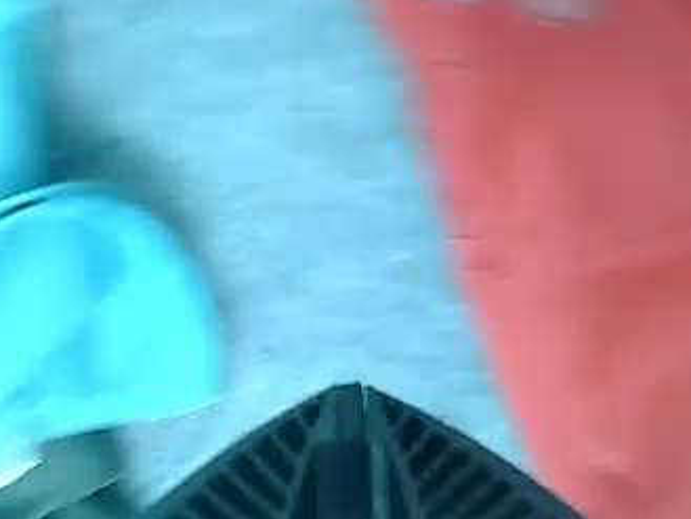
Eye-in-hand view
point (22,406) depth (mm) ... 241
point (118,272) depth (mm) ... 253
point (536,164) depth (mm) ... 246
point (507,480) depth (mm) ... 110
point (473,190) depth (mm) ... 249
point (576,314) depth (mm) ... 250
